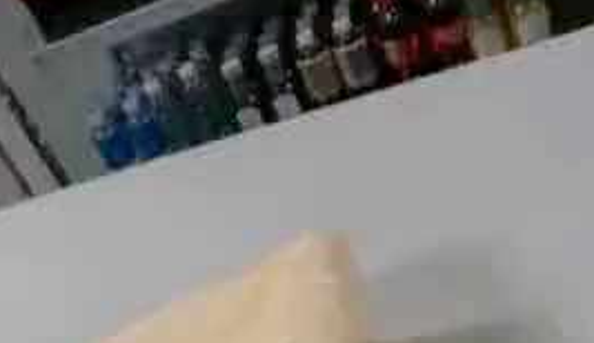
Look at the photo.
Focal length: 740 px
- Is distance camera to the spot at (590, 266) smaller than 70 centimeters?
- yes
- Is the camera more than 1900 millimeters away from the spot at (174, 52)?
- no
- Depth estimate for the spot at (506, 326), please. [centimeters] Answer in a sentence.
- The spot at (506, 326) lies at roughly 29.1 centimeters from the camera.
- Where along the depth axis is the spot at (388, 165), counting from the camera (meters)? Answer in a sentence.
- Looking through the camera, the spot at (388, 165) is about 0.427 meters away.
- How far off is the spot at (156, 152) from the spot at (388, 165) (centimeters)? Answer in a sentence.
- distance from the spot at (388, 165) to the spot at (156, 152) is roughly 105.5 centimeters
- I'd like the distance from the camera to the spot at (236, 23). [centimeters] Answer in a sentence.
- The distance from the camera to the spot at (236, 23) is 150.6 centimeters.
